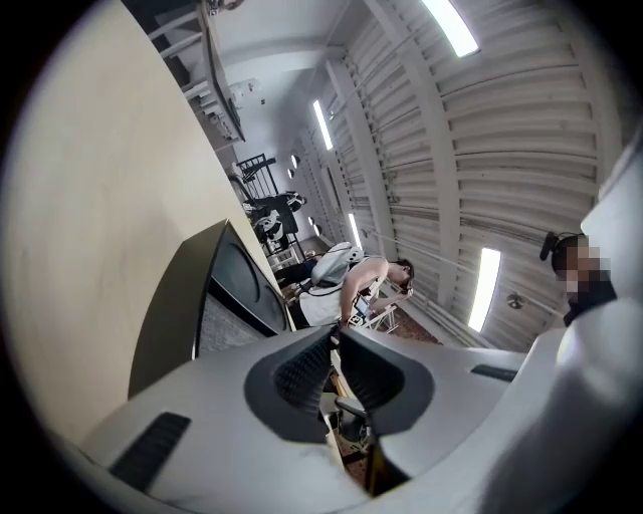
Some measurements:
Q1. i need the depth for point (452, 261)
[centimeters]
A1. Around 193.6 centimeters.

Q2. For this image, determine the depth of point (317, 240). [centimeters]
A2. Around 494.2 centimeters.

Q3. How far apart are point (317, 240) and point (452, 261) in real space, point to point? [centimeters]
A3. Around 381.9 centimeters.

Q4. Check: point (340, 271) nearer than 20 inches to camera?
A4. No.

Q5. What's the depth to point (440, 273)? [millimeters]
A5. Around 2173 millimeters.

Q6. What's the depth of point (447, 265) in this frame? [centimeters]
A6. Around 198.6 centimeters.

